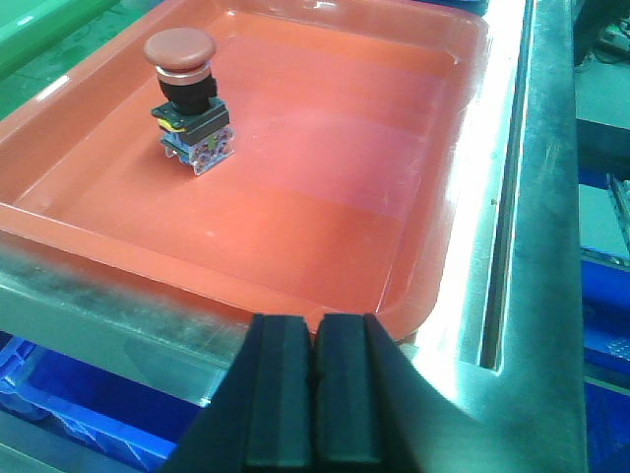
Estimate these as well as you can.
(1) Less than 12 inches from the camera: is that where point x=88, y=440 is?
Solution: Nope
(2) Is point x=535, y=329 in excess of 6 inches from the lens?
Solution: Yep
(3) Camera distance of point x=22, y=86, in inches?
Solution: 14.3
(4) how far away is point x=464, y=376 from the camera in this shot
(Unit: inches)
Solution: 7.9
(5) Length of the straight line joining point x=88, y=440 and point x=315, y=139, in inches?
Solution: 18.3
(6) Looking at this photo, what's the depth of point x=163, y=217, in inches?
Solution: 10.9
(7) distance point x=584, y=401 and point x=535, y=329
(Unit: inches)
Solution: 1.3
